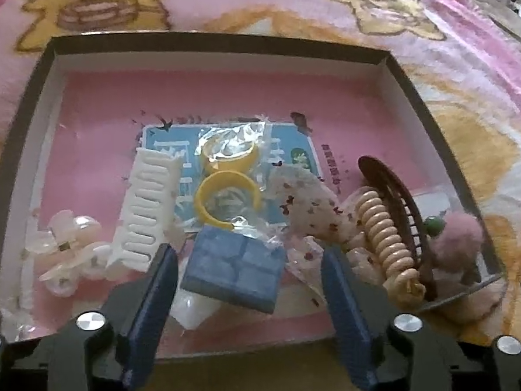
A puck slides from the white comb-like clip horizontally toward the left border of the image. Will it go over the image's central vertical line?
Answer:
no
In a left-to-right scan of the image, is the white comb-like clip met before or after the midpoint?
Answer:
before
